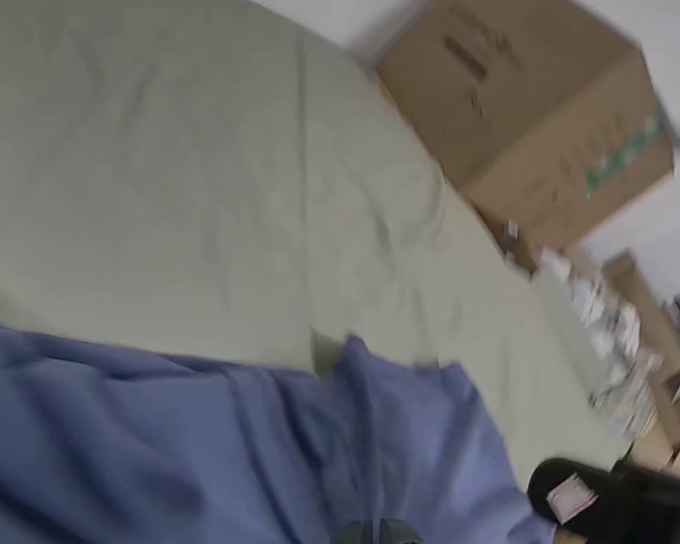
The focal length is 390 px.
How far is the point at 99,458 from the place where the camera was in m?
0.13

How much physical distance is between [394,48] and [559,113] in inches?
23.72

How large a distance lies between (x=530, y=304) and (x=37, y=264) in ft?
2.40

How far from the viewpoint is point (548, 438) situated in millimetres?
428

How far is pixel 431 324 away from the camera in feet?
1.32

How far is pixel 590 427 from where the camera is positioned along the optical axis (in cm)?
55.6

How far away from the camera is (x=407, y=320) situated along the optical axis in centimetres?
37.6

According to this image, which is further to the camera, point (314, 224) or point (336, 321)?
point (314, 224)

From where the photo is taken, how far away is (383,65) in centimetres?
108.6

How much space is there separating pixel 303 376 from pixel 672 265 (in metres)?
2.93

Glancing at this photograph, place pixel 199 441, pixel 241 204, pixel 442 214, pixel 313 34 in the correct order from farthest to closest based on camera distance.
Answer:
pixel 313 34 > pixel 442 214 > pixel 241 204 > pixel 199 441

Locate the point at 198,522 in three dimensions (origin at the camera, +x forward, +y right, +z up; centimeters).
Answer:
(14.1, -6.6, -10.6)

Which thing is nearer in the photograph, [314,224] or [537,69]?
[314,224]

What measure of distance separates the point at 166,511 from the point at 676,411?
173.3cm

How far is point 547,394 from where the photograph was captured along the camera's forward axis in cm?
50.0

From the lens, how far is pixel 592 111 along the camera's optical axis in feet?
2.13

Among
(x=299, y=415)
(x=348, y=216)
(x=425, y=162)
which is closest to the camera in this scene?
(x=299, y=415)

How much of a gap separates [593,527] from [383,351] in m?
0.21

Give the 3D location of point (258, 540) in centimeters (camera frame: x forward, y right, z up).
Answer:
(15.4, -4.3, -12.6)

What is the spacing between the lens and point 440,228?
0.58 meters

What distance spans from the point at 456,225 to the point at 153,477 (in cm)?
60.2

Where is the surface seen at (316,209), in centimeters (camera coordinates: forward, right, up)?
(39.5, -2.3, 6.3)

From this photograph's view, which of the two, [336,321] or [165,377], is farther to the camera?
[336,321]
